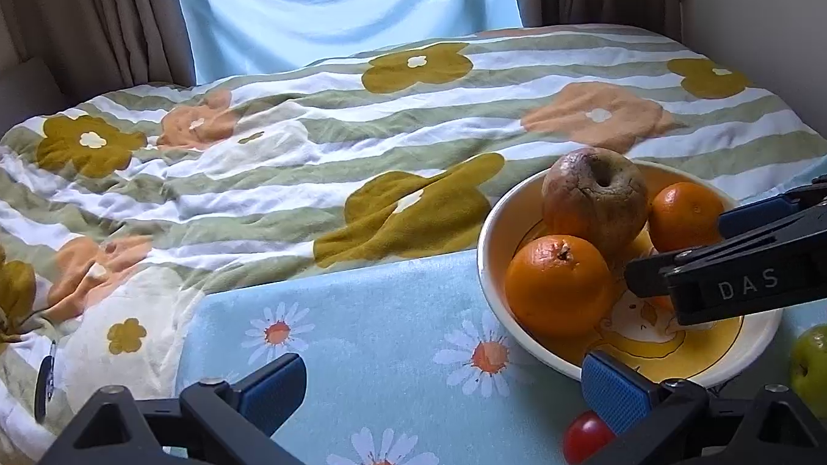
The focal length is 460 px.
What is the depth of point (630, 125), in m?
0.749
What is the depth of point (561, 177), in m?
0.273
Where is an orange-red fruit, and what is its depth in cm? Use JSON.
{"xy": [557, 282], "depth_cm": 23.4}
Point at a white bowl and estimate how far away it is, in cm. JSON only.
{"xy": [516, 213], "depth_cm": 31.1}
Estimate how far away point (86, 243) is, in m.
0.710
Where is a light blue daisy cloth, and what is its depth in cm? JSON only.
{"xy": [421, 389], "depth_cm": 25.5}
